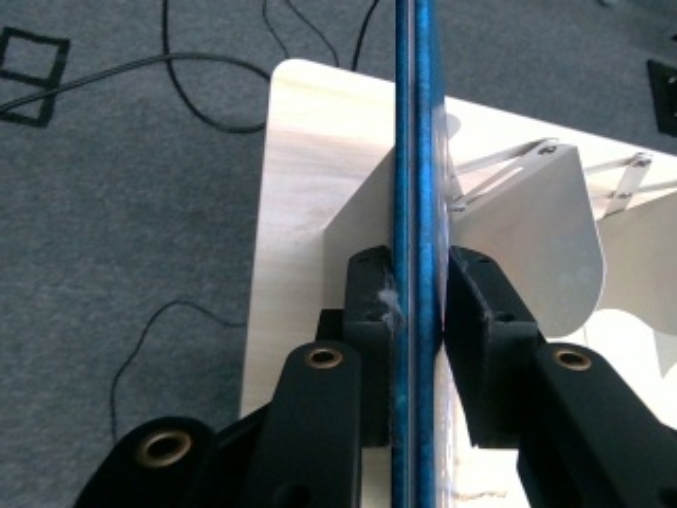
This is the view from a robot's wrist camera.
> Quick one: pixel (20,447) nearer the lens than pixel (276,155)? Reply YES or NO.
NO
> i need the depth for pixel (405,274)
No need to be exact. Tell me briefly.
About 9 centimeters from the camera.
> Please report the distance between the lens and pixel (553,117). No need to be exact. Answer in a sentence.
It's 133 centimeters away.
